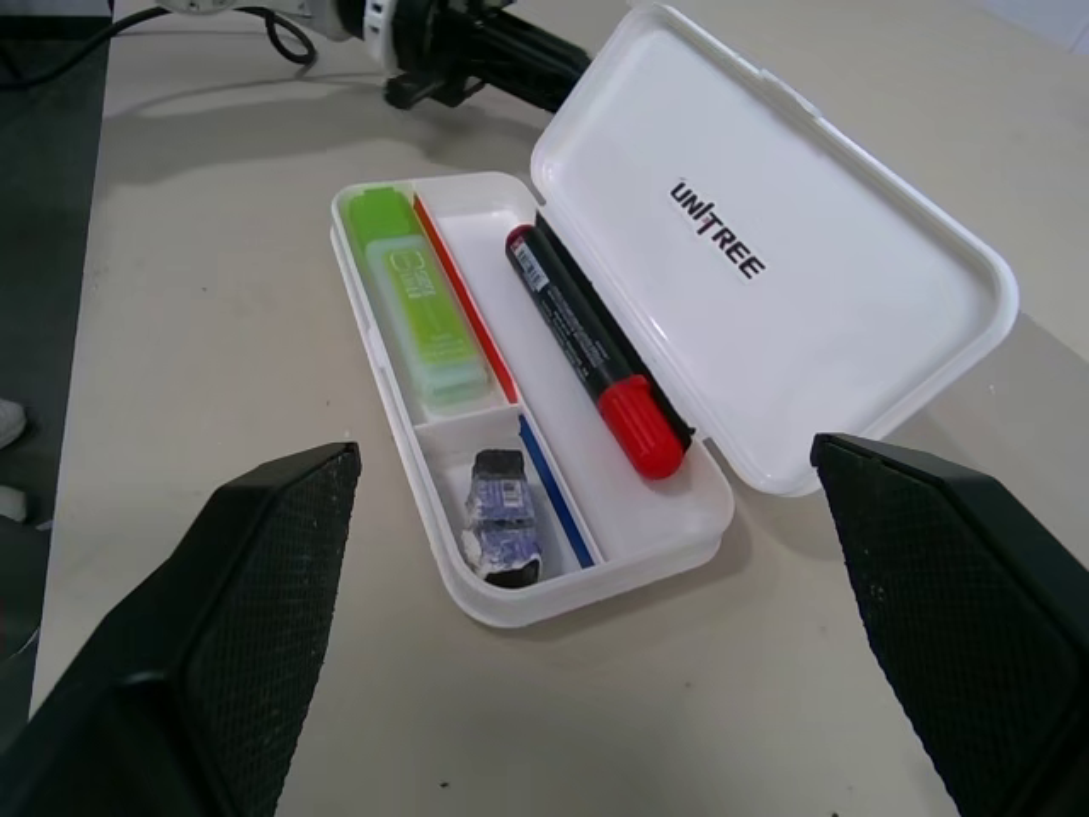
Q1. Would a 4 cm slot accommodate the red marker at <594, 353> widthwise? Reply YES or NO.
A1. YES

